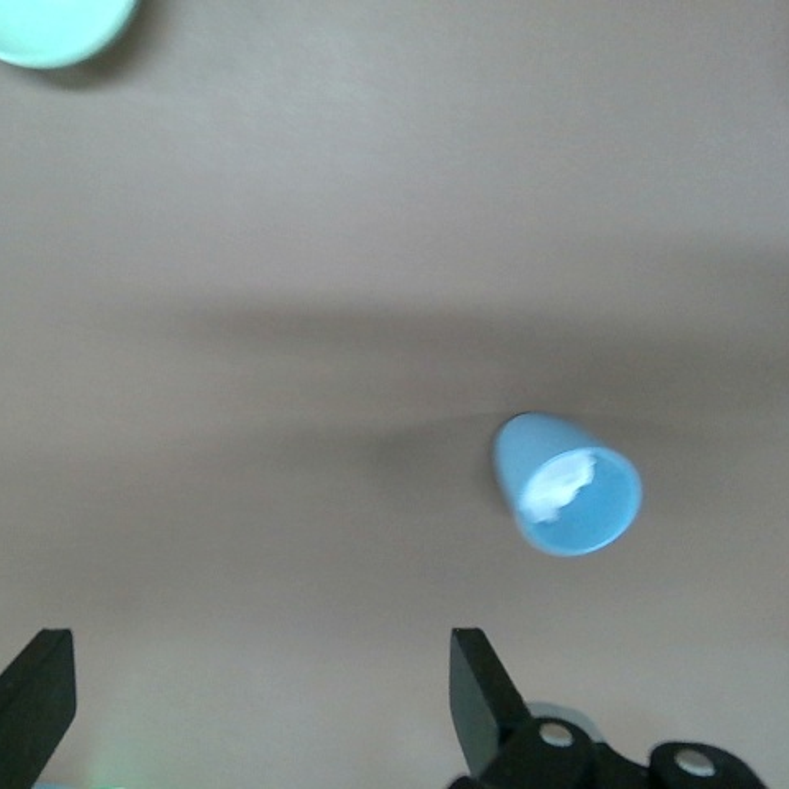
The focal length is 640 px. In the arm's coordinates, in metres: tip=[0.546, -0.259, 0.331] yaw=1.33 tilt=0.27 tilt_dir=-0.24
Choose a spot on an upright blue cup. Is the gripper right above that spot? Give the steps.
Upright blue cup: at (566, 485)
Going straight down, the gripper lands at: (289, 323)
Error right in the image ≈ 0.214 m
Error up in the image ≈ -0.124 m
Image right, in the arm's axes = (cos(yaw), sin(yaw)) = (cos(1.33), sin(1.33)) = (0.238, 0.971)
Image up, in the arm's axes = (-sin(yaw), cos(yaw)) = (-0.971, 0.238)
Move = error right × image right + error up × image up = 0.214 × (0.238, 0.971) + (-0.124) × (-0.971, 0.238) = (0.171, 0.178) m
Target = tip + move = (0.546, -0.259) + (0.171, 0.178) = (0.717, -0.081) m
Length of the move = √(0.171² + 0.178²) = 0.247 m
Lined up (within 0.02 m)? 0.247 ≥ 0.02, so no
